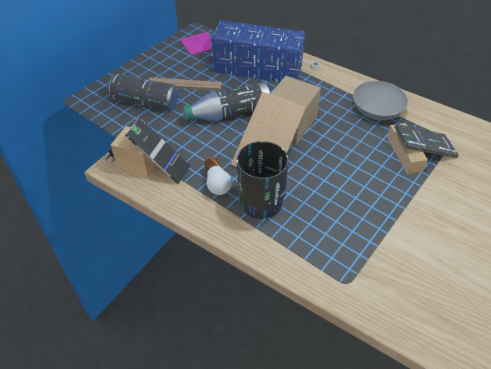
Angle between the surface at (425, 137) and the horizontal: 22 deg
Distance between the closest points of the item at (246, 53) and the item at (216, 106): 6.2 cm
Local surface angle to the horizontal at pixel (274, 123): 36 deg
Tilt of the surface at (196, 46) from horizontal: 0 deg
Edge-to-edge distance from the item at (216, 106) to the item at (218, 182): 11.1 cm
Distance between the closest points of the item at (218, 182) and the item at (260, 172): 1.7 cm
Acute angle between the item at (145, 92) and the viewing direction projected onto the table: 73 deg
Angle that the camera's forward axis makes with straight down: 41 deg
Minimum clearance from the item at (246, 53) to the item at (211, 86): 3.6 cm
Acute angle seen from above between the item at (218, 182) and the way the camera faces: 19 deg
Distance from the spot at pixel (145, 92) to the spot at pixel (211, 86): 15.0 cm
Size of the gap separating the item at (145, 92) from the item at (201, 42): 16.1 cm
